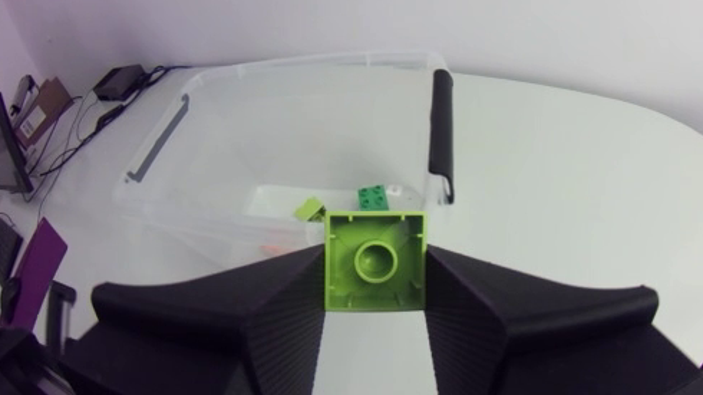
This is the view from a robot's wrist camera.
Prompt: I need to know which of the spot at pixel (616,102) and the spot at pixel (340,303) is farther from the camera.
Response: The spot at pixel (616,102)

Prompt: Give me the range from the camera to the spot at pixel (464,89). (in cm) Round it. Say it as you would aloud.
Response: Forty-nine centimetres

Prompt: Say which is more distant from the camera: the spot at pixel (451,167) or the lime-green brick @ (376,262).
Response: The spot at pixel (451,167)

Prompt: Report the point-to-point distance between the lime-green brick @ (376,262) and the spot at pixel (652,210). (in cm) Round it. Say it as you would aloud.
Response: Forty-two centimetres

